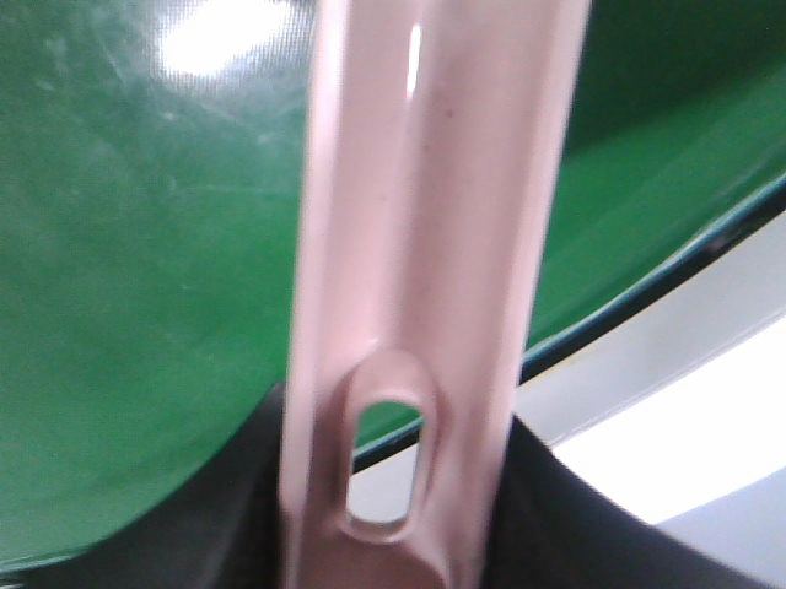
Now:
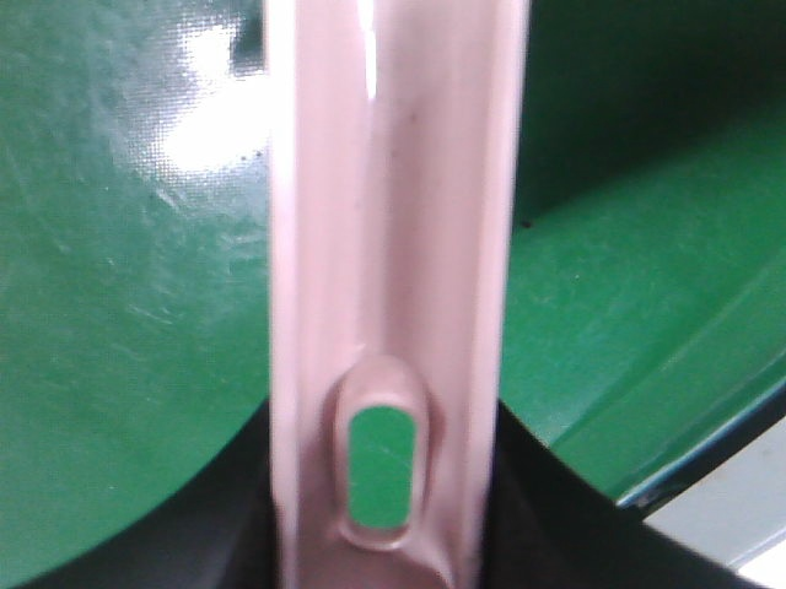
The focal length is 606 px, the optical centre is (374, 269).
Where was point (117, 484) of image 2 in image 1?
[83, 187]
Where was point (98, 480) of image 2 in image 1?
[60, 180]
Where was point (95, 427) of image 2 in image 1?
[54, 93]
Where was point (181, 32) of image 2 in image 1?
out of view
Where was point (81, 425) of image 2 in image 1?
[37, 88]
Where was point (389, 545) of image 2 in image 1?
moved
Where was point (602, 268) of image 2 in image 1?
out of view
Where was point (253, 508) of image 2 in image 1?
on the gripper
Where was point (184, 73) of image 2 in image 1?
out of view
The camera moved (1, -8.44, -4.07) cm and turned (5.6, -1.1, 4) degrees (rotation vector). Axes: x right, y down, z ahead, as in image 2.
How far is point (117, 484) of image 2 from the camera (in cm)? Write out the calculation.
In image 1: (83, 187)
Lens distortion: small
Corrected for the turn = (83, 187) rotated by (-5.6, 1.1, -4) degrees = (96, 267)
Parallax in y = 267 - 484 = -217 px
Pixels from centre = 267 - 269 = -2 px
Depth = (focal length * move down - pixels from centre * move ahead) / parallax = (606 * (-8.44) - (-2) * (-4.07)) / (-217) = (-5114.64 - 8.14) / (-217) = -5122.78 / (-217) = 23.6 cm
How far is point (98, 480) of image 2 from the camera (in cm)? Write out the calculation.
In image 1: (60, 180)
Lens distortion: small
Corrected for the turn = (60, 180) rotated by (-5.6, 1.1, -4) degrees = (74, 262)
Parallax in y = 262 - 480 = -218 px
Pixels from centre = 262 - 269 = -7 px
Depth = (focal length * move down - pixels from centre * move ahead) / parallax = (606 * (-8.44) - (-7) * (-4.07)) / (-218) = (-5114.64 - 28.49) / (-218) = -5143.13 / (-218) = 23.6 cm
